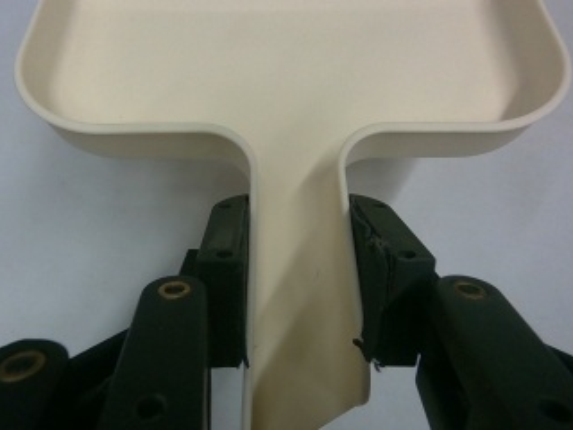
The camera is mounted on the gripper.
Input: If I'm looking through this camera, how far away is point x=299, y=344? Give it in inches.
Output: Roughly 3.8 inches from the viewpoint.
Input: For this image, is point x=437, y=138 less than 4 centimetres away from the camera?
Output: No
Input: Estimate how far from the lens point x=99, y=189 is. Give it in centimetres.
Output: 18.4 centimetres from the camera.
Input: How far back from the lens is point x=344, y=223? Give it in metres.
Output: About 0.097 metres from the camera.
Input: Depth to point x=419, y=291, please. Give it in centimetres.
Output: About 7.6 centimetres.
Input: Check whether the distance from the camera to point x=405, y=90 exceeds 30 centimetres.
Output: No
